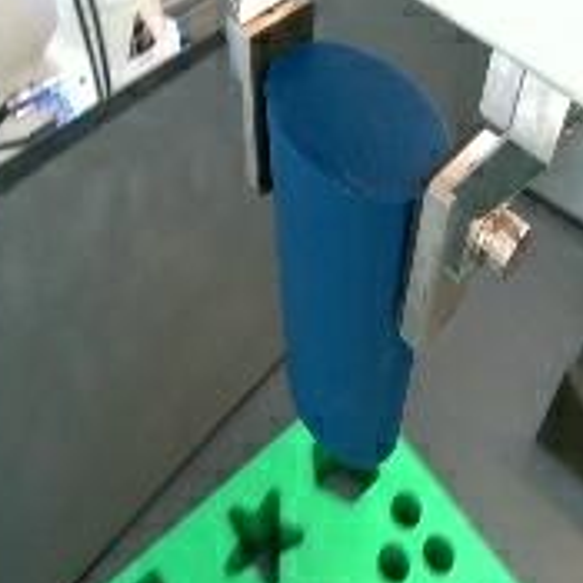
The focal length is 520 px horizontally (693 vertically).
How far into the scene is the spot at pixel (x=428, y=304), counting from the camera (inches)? Approximately 5.0 in
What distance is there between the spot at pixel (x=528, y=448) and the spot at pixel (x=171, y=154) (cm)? Approximately 35.9 cm
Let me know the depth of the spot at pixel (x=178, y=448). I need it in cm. Approximately 43.7 cm
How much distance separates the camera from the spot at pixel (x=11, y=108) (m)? Approximately 0.643 m
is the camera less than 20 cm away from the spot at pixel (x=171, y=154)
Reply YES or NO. NO
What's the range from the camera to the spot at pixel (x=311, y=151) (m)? Approximately 0.125 m
